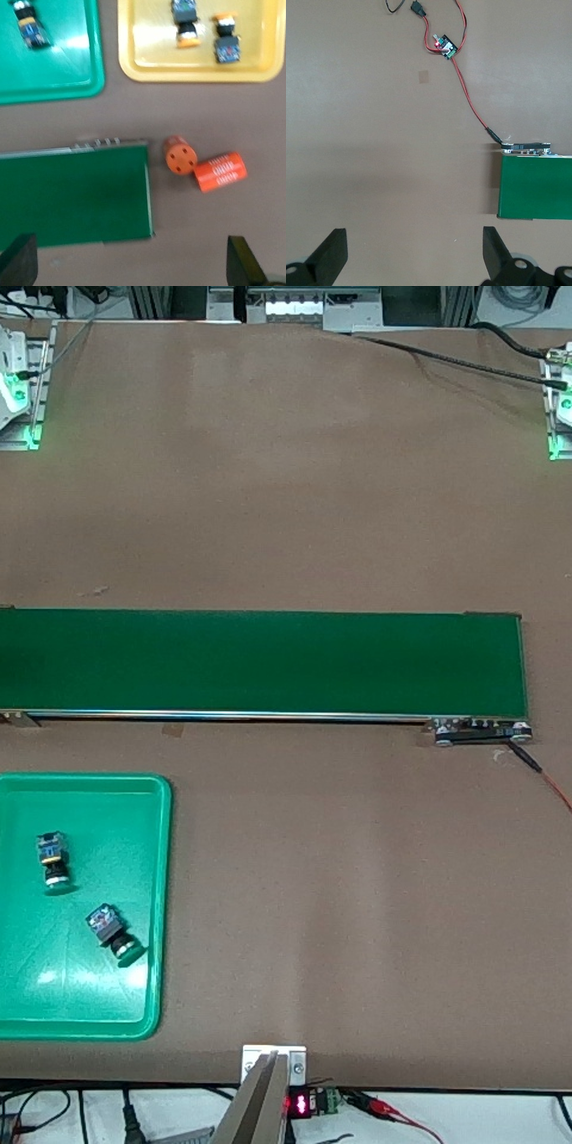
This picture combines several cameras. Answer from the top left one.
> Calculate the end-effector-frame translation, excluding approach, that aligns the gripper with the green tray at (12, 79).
Move 0.221 metres to the left and 0.092 metres up to align with the green tray at (12, 79).
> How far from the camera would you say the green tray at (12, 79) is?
About 0.527 metres from the camera.
